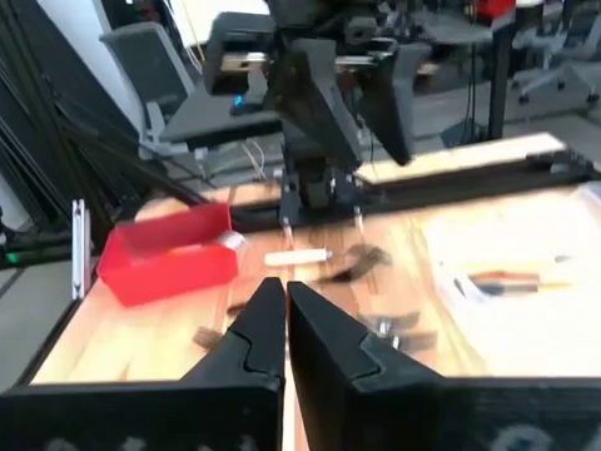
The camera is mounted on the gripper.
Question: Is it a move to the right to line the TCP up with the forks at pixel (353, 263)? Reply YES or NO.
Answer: YES.

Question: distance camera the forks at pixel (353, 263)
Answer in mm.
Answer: It's 528 millimeters away.

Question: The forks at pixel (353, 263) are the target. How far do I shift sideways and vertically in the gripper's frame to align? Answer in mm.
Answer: Go 118 millimeters to the right and 177 millimeters down.

